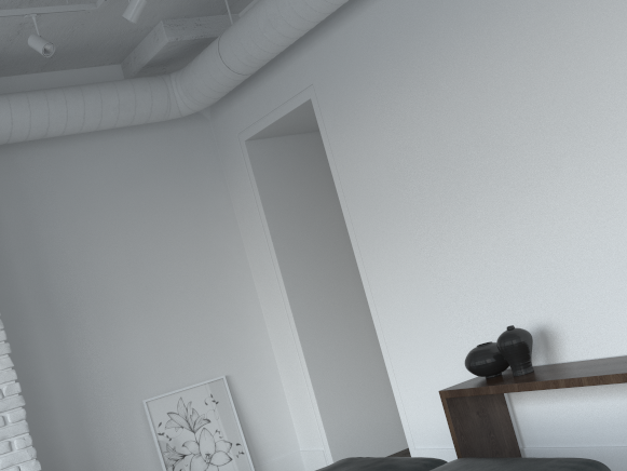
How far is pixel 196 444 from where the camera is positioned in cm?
652

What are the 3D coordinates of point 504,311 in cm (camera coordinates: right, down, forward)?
(98, 39, 491)

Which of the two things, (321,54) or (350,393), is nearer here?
(321,54)

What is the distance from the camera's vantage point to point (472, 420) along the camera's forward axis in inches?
190

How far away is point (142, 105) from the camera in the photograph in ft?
20.9

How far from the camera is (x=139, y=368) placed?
6.49 m

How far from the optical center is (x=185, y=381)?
6.64 m

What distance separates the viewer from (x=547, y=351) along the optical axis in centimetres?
471

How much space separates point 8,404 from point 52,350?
32.1 inches

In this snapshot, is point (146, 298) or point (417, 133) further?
point (146, 298)

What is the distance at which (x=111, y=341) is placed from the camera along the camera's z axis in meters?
6.43

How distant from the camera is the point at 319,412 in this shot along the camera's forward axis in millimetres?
6671

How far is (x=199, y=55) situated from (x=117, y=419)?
8.09 ft

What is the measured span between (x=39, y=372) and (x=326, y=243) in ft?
7.24

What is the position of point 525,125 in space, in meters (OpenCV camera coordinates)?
(1.00, -0.52, 4.55)

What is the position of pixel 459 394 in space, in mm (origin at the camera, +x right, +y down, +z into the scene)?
(712, 779, 4667)

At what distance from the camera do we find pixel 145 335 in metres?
6.55

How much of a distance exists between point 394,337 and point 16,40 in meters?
2.91

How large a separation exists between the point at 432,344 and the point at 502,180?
45.9 inches

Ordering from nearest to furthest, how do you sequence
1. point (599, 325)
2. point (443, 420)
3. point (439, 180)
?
point (599, 325)
point (439, 180)
point (443, 420)

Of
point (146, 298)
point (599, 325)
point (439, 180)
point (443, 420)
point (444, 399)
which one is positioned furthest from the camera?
point (146, 298)

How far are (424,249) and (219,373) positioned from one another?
2129mm

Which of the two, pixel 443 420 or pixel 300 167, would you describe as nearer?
pixel 443 420
